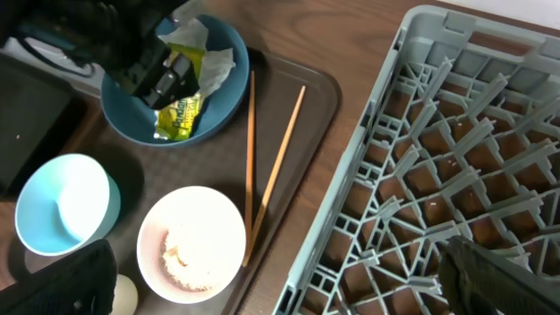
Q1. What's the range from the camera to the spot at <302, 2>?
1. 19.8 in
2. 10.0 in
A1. 1

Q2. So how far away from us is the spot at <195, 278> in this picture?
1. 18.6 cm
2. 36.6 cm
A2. 2

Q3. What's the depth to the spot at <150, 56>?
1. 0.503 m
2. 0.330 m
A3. 2

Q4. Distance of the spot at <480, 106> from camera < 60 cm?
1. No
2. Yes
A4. 2

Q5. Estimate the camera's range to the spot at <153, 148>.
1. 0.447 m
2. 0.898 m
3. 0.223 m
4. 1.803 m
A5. 1

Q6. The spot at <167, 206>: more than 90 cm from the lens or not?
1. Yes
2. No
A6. 2

